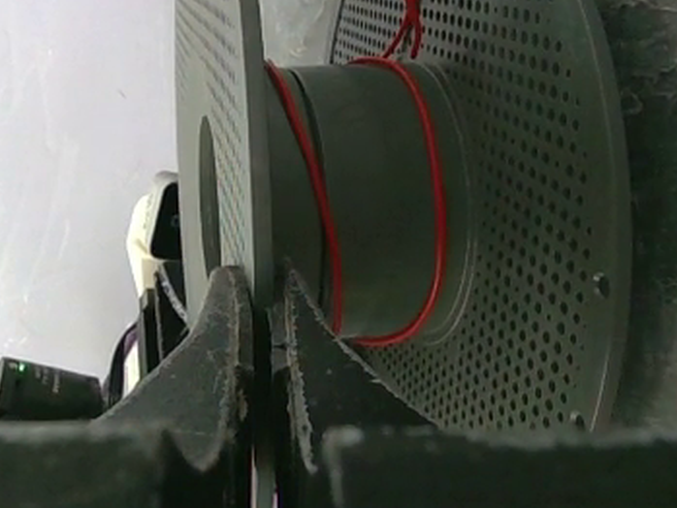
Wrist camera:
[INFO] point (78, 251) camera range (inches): 27.9
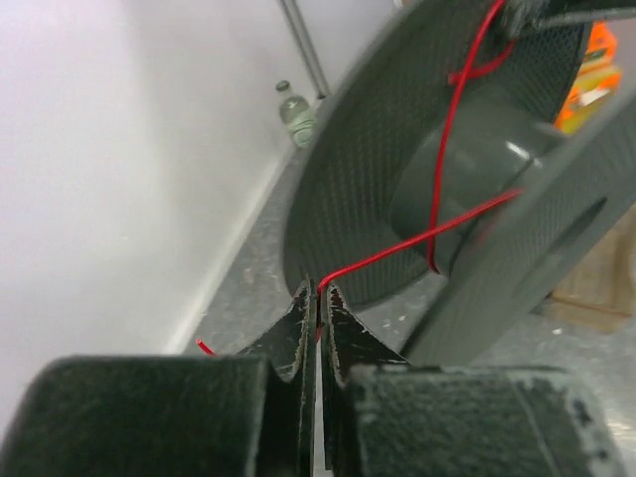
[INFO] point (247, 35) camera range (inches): 29.7
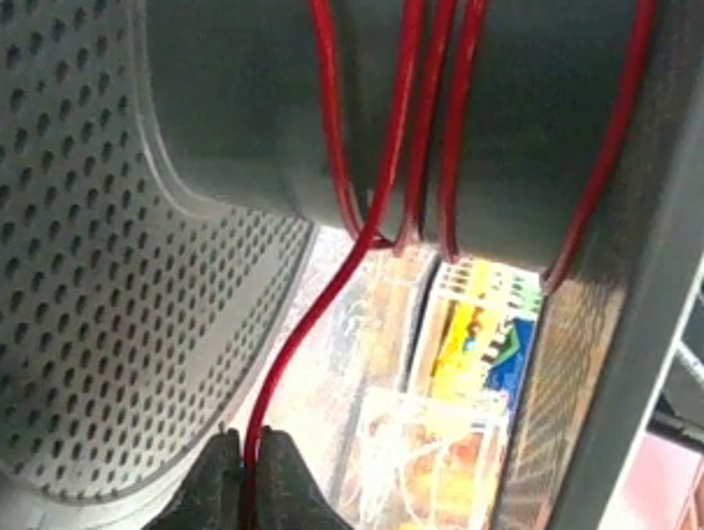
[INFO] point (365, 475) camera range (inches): 18.8
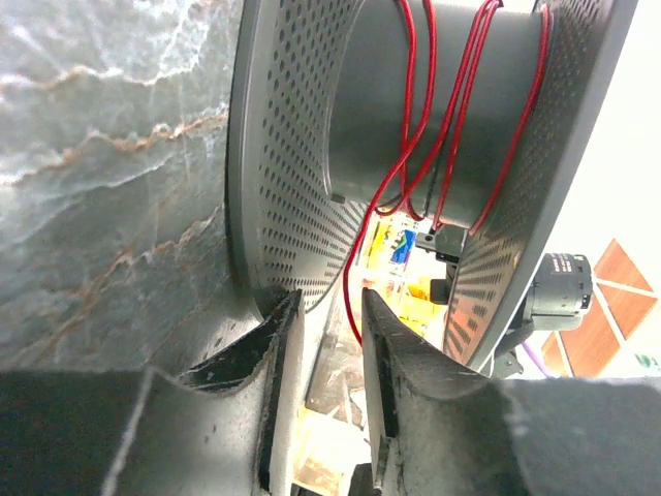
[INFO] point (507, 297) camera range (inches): 4.1
